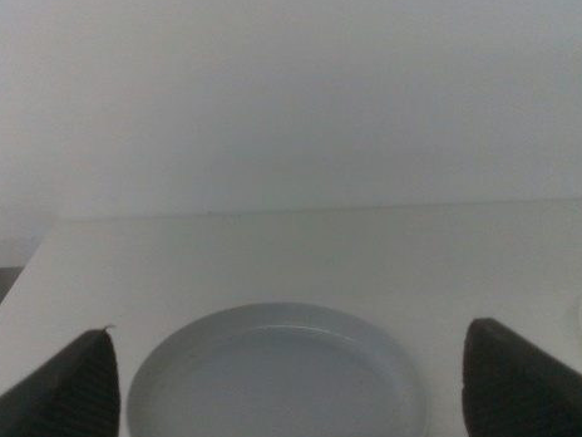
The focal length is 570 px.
The spot at x=103, y=128 appears at a camera distance of 0.604 m.
In camera coordinates, the spot at x=462, y=136 has a depth of 0.651 m.
In this image, the spot at x=44, y=50 is behind the spot at x=432, y=391 by roughly 0.169 m.
The photo places the spot at x=236, y=98 at a depth of 0.604 m.
The spot at x=238, y=25 lies at roughly 0.571 m from the camera.
Seen from the camera, the spot at x=240, y=201 lies at a depth of 0.658 m.
The real-world distance between the spot at x=44, y=50 and the spot at x=238, y=25 is approximately 0.196 m.
From the spot at x=240, y=201 to the spot at x=103, y=128 it is 0.170 m.
